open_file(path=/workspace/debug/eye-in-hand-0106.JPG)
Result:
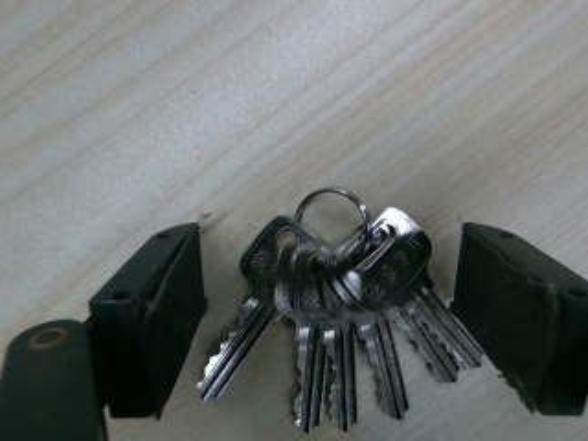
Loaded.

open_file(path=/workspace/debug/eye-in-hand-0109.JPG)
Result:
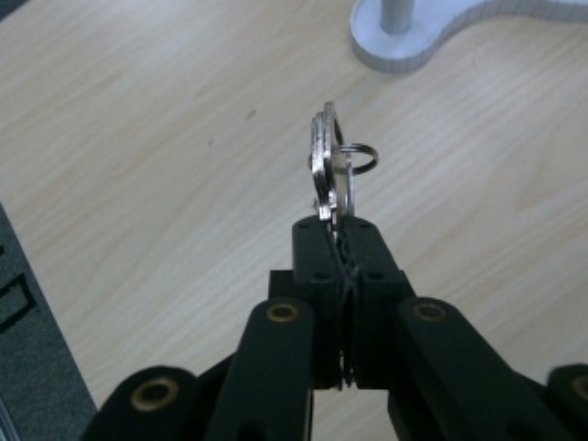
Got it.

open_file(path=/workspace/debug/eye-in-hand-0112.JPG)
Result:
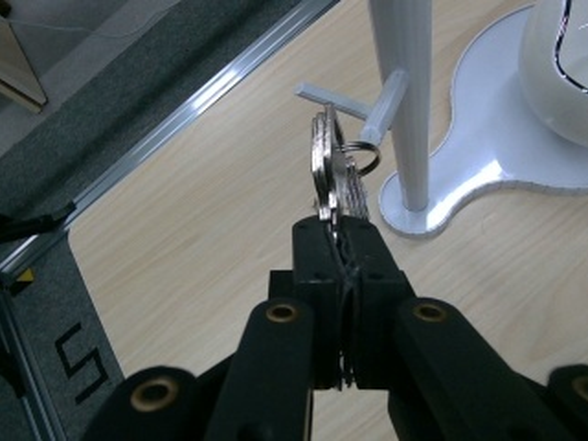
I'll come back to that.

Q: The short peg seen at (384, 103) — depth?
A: approximately 126 millimetres
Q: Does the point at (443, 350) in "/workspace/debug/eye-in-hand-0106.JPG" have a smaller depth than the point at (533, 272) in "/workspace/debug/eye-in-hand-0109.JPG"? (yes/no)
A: yes
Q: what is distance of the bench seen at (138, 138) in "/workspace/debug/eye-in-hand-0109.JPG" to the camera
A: approximately 290 millimetres
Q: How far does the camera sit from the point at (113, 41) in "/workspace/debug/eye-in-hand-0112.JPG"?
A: approximately 1474 millimetres
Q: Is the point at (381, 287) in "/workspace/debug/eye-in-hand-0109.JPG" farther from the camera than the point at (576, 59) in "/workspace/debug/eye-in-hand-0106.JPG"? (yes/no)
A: no
